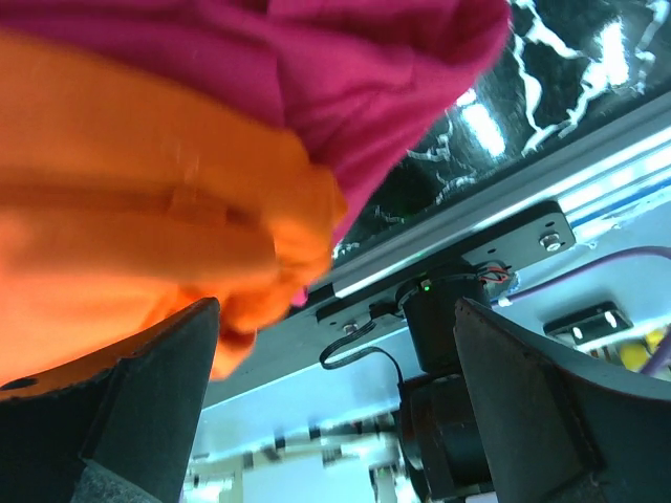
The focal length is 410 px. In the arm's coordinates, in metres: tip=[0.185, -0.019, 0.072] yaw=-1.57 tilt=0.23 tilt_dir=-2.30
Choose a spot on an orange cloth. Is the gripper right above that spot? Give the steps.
Orange cloth: pixel (136, 232)
Where the gripper would land: (324, 254)
Offset right in the picture ≈ -0.055 m
Offset up in the picture ≈ 0.040 m
Picture right, in the arm's axes = (cos(yaw), sin(yaw)) = (cos(-1.57), sin(-1.57)) = (0.001, -1.000)
Picture up, in the arm's axes = (-sin(yaw), cos(yaw)) = (1.000, 0.001)
Move = offset right × picture right + offset up × picture up = -0.055 × (0.001, -1.000) + 0.040 × (1.000, 0.001) = (0.040, 0.055) m
Target = tip + move = (0.185, -0.019) + (0.040, 0.055) = (0.225, 0.036) m
Length of the move = √(0.040² + 0.055²) = 0.068 m
Lined up (within 0.02 m)? 0.068 ≥ 0.02, so no
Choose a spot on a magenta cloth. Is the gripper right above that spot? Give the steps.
Magenta cloth: pixel (367, 83)
Where the gripper would land: (324, 254)
Offset right in the picture ≈ 0.021 m
Offset up in the picture ≈ 0.053 m
Picture right, in the arm's axes = (cos(yaw), sin(yaw)) = (cos(-1.57), sin(-1.57)) = (0.001, -1.000)
Picture up, in the arm's axes = (-sin(yaw), cos(yaw)) = (1.000, 0.001)
Move = offset right × picture right + offset up × picture up = 0.021 × (0.001, -1.000) + 0.053 × (1.000, 0.001) = (0.053, -0.021) m
Target = tip + move = (0.185, -0.019) + (0.053, -0.021) = (0.238, -0.040) m
Length of the move = √(0.053² + (-0.021)²) = 0.057 m
Lined up (within 0.02 m)? 0.057 ≥ 0.02, so no
